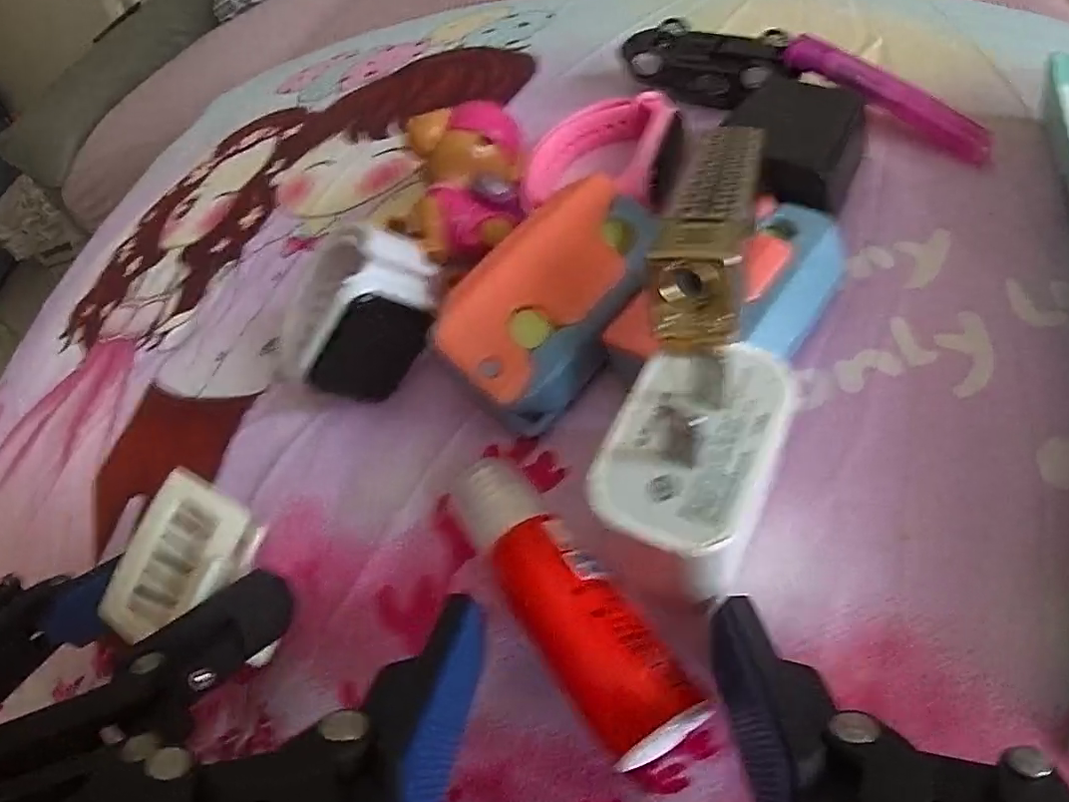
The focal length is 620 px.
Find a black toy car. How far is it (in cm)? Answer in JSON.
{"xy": [671, 58], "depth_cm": 19.9}
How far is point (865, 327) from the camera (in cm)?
15.0
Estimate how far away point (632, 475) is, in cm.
10.3
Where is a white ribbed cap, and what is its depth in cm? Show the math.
Location: (494, 500)
Edges: (461, 520), (526, 479)
Apparent span = √((526 − 461)² + (520 − 479)²) = 77 px
Actual span ≈ 1.8 cm
Distance from the camera = focal length × actual span ÷ apparent span = 620 × 1.8 ÷ 77 = 14.5 cm
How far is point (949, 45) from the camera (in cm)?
20.2
